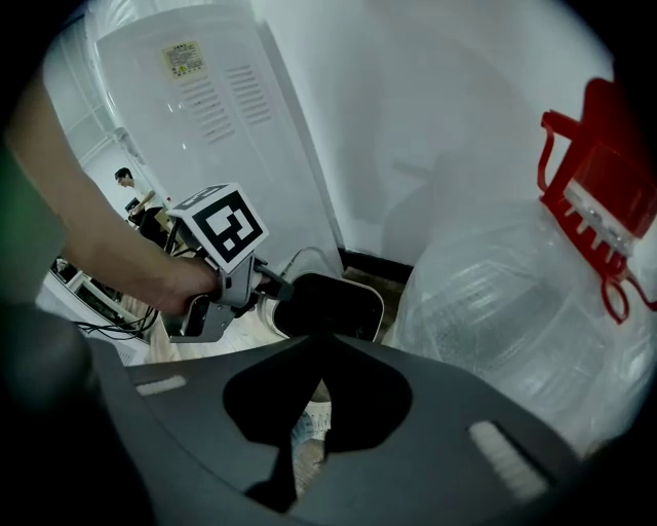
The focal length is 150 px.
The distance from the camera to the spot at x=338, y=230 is 0.494 m.
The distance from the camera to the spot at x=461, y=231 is 0.271 m.
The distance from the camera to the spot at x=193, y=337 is 0.121 m.
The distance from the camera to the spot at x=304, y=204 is 0.356 m.
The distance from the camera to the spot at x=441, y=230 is 0.300 m.
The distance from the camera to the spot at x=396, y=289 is 0.503 m.
